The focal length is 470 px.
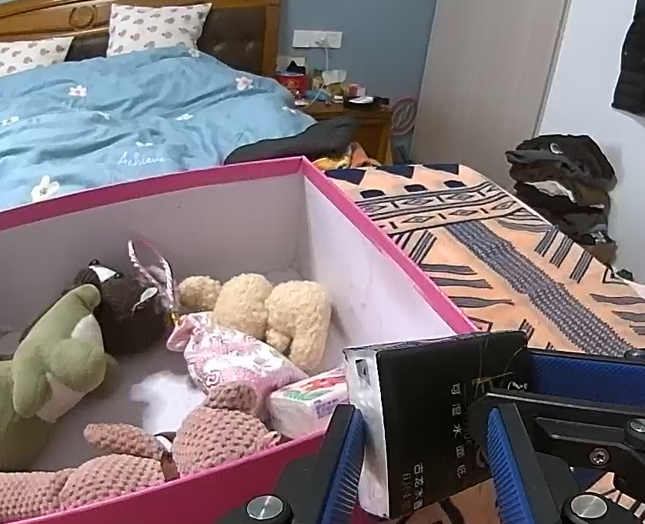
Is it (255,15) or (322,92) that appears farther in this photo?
(322,92)

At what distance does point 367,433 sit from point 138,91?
5.099 ft

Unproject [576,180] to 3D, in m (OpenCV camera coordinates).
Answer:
(0.839, -0.291, 1.416)

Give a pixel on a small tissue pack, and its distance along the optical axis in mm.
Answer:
(310,402), 234 mm

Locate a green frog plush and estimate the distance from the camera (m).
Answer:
[25, 379], 0.214 m

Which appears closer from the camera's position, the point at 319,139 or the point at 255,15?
the point at 319,139

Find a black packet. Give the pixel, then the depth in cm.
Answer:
(437, 422), 12.1 cm

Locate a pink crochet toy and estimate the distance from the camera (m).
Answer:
[118,468], 0.195 m

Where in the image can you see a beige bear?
(272, 314)

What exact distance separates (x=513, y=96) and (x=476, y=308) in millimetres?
1754

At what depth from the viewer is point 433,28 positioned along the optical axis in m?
2.232

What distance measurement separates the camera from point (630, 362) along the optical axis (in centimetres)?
12.8

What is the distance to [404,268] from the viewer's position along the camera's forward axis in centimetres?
25.9

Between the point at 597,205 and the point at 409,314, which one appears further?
the point at 597,205

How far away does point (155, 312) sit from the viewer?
1.002 feet

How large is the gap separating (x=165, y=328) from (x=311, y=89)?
2.021 metres

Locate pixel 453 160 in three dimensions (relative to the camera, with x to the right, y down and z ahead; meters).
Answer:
(0.639, -0.515, 2.272)

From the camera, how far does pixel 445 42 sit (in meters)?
2.172

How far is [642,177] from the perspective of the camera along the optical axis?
1336 millimetres

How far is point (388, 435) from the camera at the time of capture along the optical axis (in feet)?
0.375

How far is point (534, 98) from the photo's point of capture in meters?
1.720

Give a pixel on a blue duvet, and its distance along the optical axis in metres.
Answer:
[64,133], 0.920 metres

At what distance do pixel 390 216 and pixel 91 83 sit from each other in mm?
1349
